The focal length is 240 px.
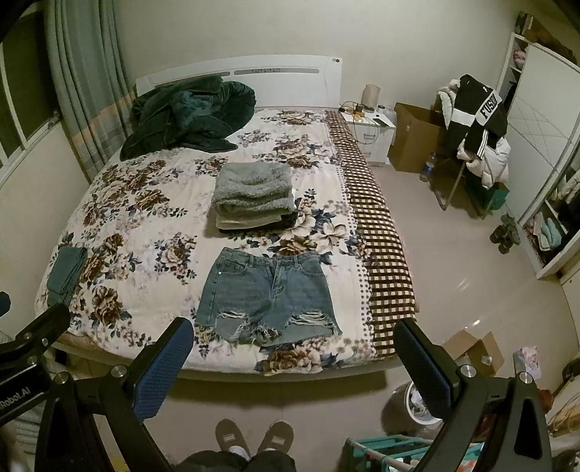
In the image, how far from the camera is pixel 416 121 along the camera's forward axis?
1.810 meters

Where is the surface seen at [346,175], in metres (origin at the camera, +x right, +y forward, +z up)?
(0.313, 1.273, 0.338)

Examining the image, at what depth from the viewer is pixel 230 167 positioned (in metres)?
0.961

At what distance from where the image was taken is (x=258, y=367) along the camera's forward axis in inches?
27.39

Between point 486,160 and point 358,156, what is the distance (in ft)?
3.889

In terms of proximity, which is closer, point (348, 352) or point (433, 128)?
point (348, 352)

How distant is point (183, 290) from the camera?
2.718 ft

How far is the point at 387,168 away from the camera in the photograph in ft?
7.560

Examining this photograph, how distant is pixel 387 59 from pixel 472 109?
0.917m

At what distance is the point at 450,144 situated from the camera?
1612 mm

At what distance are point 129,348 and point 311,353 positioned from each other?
683 millimetres

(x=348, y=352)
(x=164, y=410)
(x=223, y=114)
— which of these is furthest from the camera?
(x=223, y=114)

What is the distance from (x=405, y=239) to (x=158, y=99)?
2272mm

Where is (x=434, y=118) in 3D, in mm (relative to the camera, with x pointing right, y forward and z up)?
(1601, 2097, 1346)

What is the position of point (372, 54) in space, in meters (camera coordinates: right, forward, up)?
(0.747, 1.659, 1.700)

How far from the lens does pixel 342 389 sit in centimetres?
102.1

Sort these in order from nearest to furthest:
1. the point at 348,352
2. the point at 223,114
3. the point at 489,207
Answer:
the point at 348,352 → the point at 223,114 → the point at 489,207

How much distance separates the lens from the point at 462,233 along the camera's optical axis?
5.823ft

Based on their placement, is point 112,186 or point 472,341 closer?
point 472,341

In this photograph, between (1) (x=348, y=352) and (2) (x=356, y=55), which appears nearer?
(1) (x=348, y=352)

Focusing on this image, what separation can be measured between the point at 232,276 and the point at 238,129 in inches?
49.65

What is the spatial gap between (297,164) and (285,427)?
4.601 ft

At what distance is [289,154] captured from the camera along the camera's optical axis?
4.619ft
